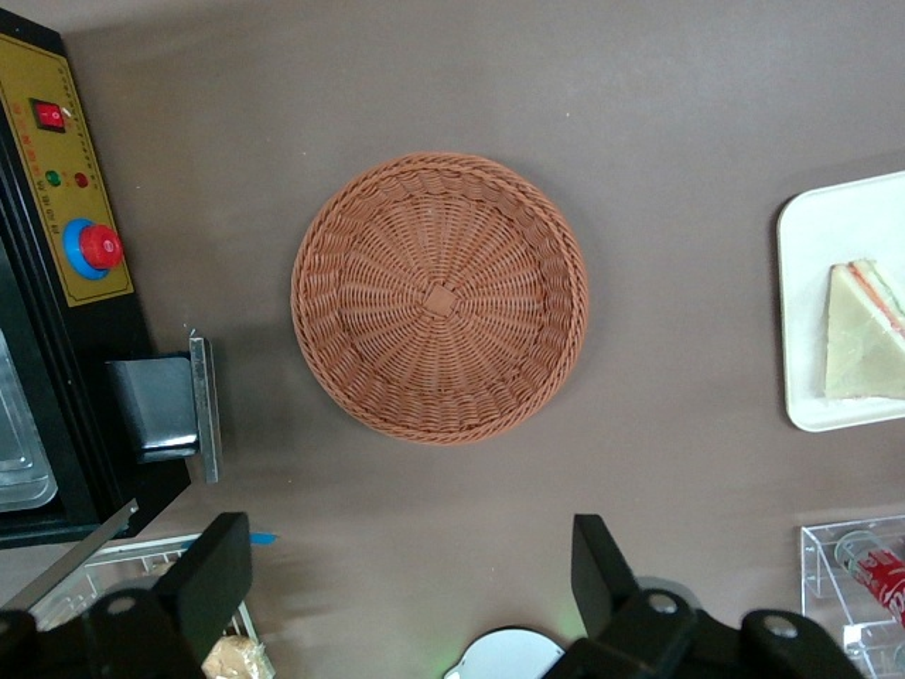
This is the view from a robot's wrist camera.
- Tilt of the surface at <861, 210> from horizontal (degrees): 1
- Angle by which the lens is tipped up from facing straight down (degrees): 16
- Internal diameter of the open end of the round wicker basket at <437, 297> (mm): 274
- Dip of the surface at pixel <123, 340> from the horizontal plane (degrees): 86
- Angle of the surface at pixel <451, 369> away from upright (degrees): 89
